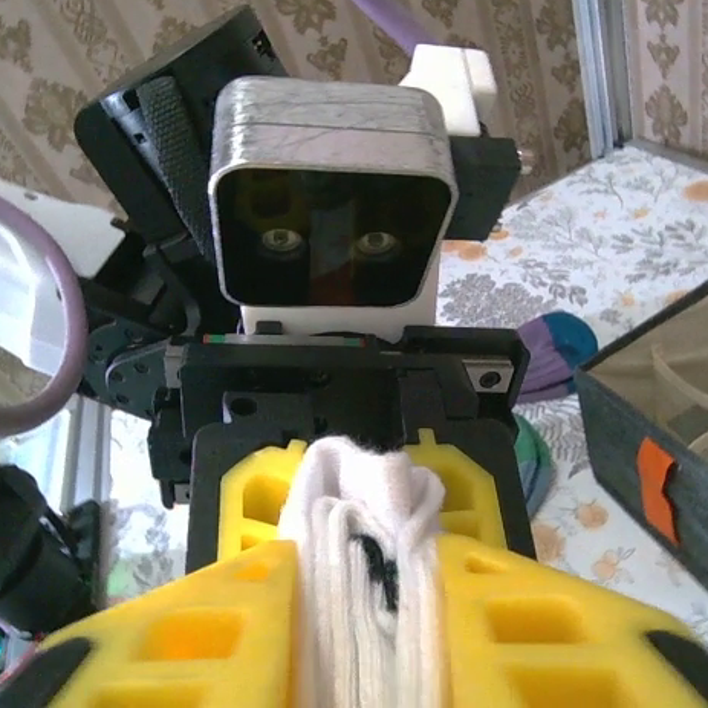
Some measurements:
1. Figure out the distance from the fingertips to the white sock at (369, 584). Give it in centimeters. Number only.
1.2
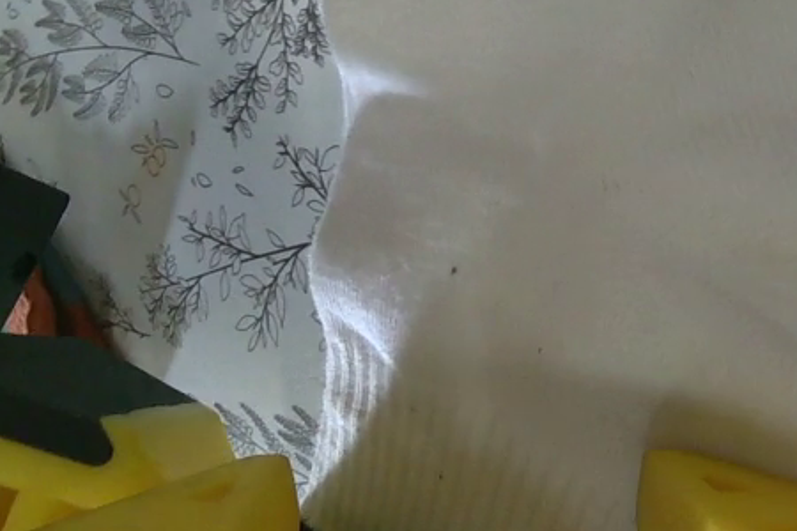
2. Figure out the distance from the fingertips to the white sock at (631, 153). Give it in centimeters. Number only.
5.0
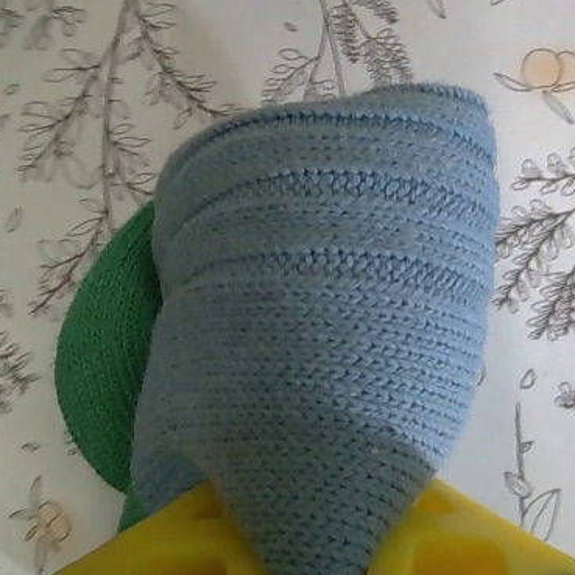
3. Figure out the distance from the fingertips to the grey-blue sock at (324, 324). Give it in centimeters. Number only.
3.9
